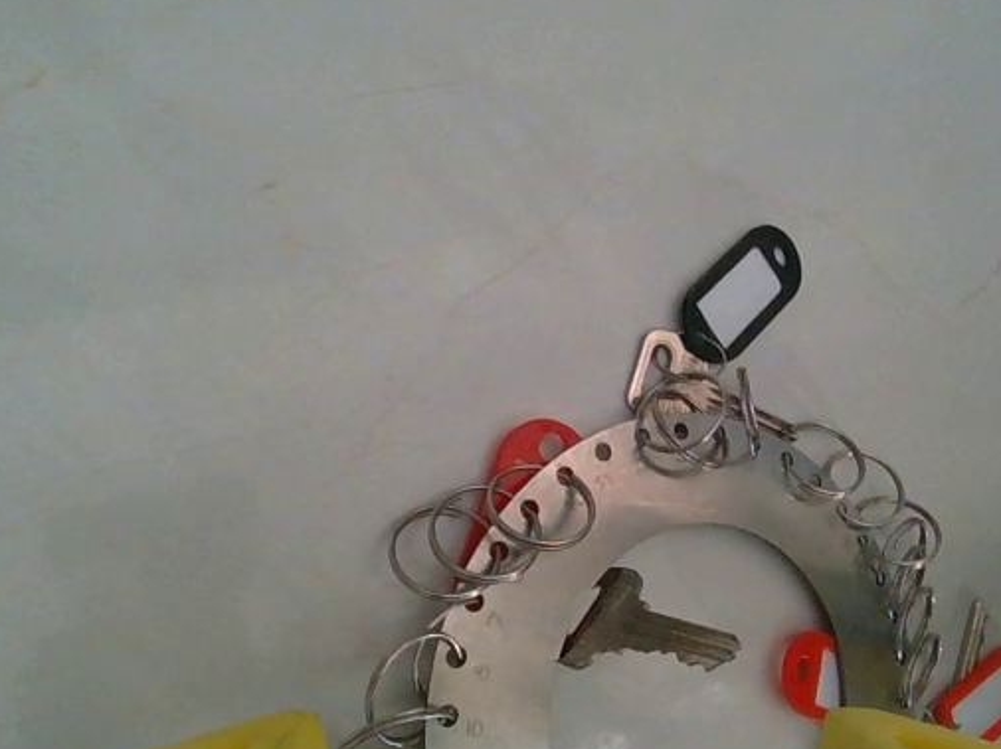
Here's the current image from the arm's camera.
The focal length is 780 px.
If this photo were rotated 180 degrees, which would then sit nearer the bottom edge, the silver metal key at column 620, row 623 or the oval black key tag at column 750, row 283?
1) the silver metal key 2) the oval black key tag
Answer: 2)
From which side should air be blown at the oval black key tag at column 750, row 283 to move it away from the photo's middle, right or left?
1) left 2) right
Answer: 1)
Assuming grippers parked at each side edge of the image and the closer one picks things up, will the right gripper pick up the oval black key tag at column 750, row 283?
1) yes 2) no
Answer: 1)
